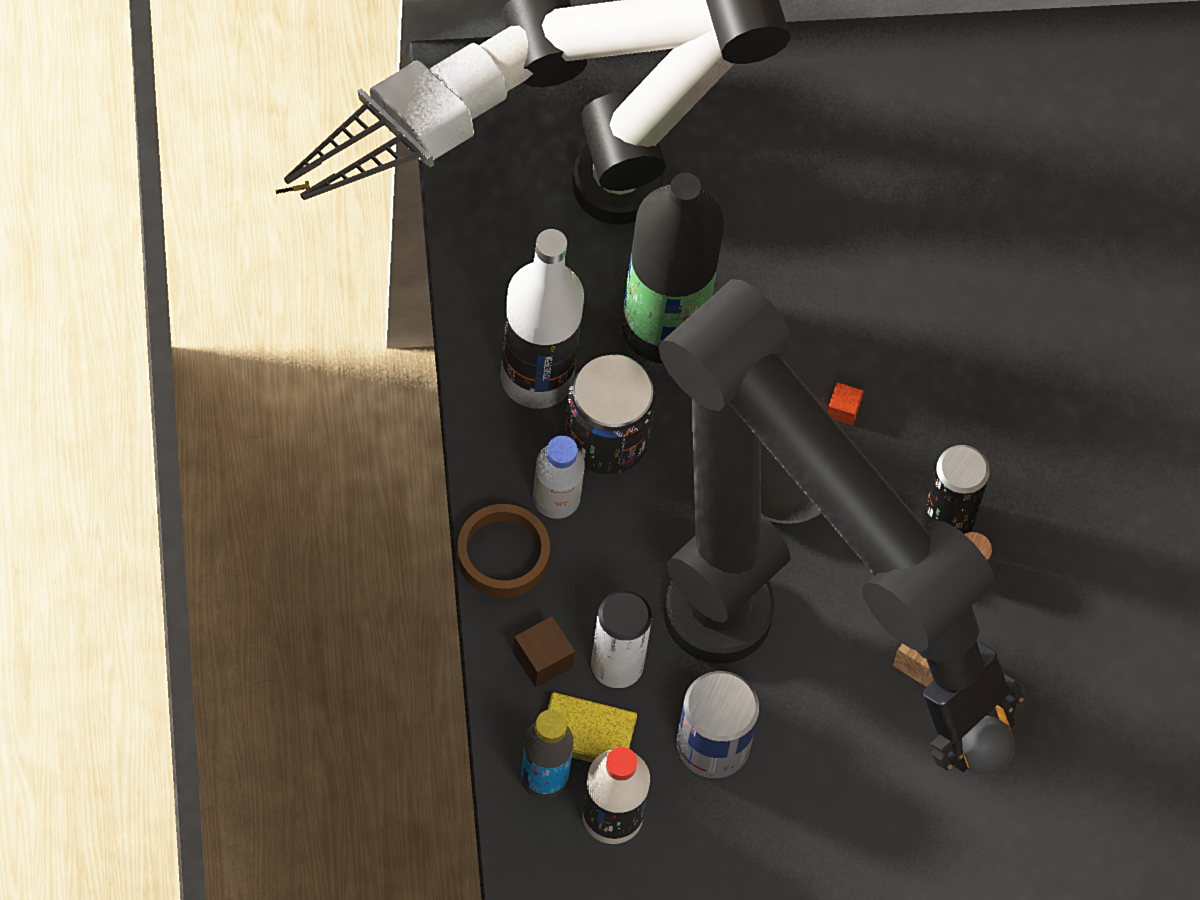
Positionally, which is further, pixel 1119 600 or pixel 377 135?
pixel 377 135

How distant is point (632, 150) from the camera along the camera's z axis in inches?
204.31

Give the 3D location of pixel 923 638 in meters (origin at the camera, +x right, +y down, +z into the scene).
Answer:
(0.296, 0.172, 4.641)

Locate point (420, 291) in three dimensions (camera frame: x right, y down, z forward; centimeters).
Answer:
(-21.0, -18.5, 593.0)

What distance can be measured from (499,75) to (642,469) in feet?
1.407

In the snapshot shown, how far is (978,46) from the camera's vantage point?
5.420m

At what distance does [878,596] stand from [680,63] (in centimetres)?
70.7

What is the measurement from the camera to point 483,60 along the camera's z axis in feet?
17.011

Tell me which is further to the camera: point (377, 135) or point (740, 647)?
point (377, 135)

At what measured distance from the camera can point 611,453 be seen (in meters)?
5.133

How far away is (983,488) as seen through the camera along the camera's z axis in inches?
199.62

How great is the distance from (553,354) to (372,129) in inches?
12.16

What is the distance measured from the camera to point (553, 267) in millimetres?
4972

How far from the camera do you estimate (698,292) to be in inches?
201.09

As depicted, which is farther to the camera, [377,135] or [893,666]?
[377,135]

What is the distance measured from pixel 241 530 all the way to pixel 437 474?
242 mm

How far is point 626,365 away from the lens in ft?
16.766
